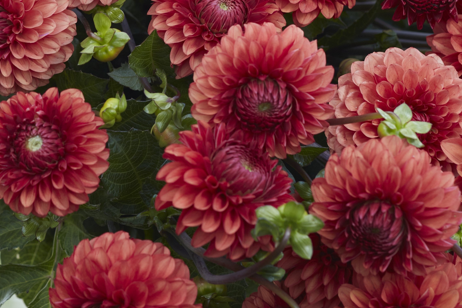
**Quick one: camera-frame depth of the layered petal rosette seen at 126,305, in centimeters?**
66.2 centimeters

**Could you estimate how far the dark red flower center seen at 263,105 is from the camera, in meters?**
0.668 meters

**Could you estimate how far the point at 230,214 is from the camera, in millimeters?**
653 millimeters

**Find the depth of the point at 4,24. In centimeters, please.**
71.5 centimeters

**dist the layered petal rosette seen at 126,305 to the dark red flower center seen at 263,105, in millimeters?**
139 millimeters

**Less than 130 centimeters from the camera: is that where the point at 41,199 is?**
yes

